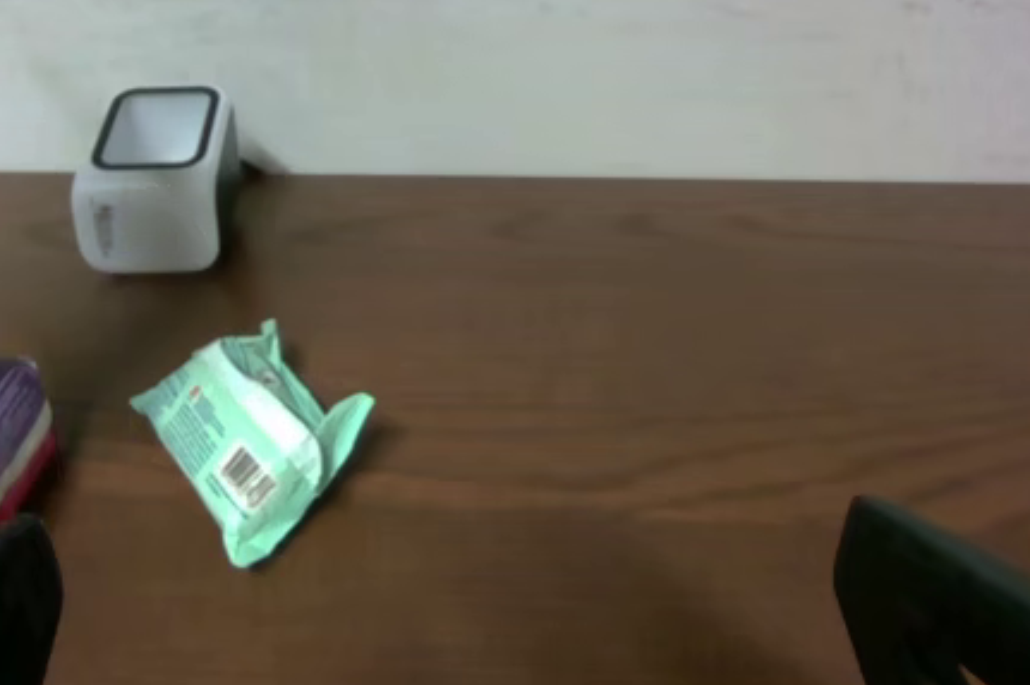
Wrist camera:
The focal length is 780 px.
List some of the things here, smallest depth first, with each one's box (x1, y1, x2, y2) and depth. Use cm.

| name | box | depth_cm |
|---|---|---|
| light green packet | [132, 321, 374, 568] | 30.7 |
| white electronic device | [72, 86, 242, 273] | 46.3 |

